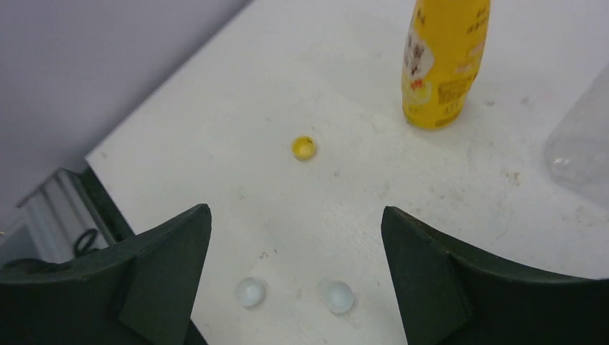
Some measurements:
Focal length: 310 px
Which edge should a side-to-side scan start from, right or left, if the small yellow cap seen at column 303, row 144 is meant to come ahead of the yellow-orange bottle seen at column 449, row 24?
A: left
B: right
A
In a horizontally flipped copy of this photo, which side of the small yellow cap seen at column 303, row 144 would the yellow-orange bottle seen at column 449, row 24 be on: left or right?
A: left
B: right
A
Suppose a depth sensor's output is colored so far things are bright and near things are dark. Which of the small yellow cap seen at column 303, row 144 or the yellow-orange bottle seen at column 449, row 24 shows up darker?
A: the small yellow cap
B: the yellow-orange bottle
B
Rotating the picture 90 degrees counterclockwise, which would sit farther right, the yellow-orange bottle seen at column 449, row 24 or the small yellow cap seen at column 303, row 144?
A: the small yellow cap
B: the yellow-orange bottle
A
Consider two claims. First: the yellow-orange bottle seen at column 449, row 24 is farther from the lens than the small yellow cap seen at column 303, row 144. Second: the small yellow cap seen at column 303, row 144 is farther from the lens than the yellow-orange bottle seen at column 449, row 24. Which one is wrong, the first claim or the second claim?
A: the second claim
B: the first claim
B
